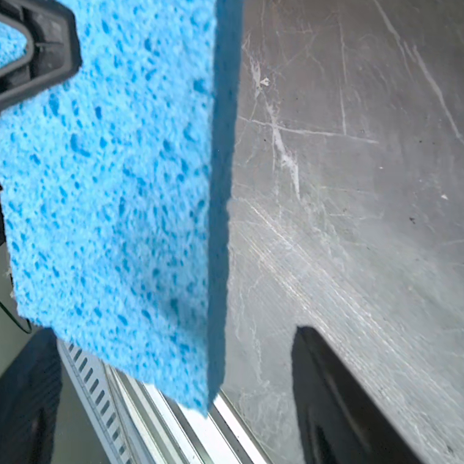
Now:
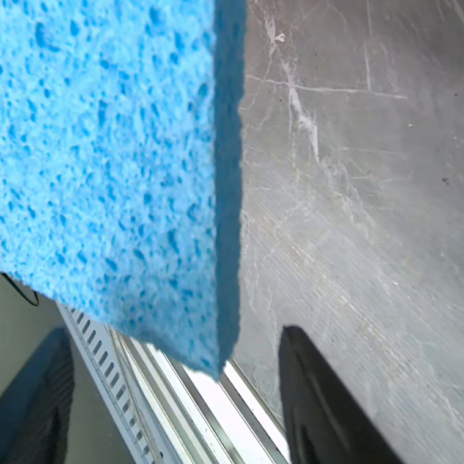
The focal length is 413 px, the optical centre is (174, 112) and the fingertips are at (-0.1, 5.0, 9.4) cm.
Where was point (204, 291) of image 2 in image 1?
[198, 347]
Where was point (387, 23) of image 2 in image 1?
[360, 73]
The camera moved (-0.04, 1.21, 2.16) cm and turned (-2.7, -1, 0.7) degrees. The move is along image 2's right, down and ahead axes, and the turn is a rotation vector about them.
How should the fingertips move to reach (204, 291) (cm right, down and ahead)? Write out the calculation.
Same point in image 1: (198, 347)
Lens distortion: small, but non-square pixels can throw off triangulation
Depth ≈ 9.2 cm
Right of the camera ≈ 0.7 cm
Down from the camera ≈ 3.8 cm
Offset = (right, down, depth) - fingertips = (0.7, 3.8, 9.2) - (-0.1, 5.0, 9.4) = (0.8, -1.2, -0.2) cm
Is that point where the fingertips would close? maybe
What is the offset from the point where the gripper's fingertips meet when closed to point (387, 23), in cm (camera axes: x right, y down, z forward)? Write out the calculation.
Same point in image 1: (360, 73)
Lens distortion: small, but non-square pixels can throw off triangulation
Depth ≈ 25.1 cm
Right of the camera ≈ 13.0 cm
Down from the camera ≈ -5.1 cm
Offset = (right, down, depth) - fingertips = (13.0, -5.1, 25.1) - (-0.1, 5.0, 9.4) = (13.1, -10.1, 15.7) cm
Is that point where the fingertips would close? no
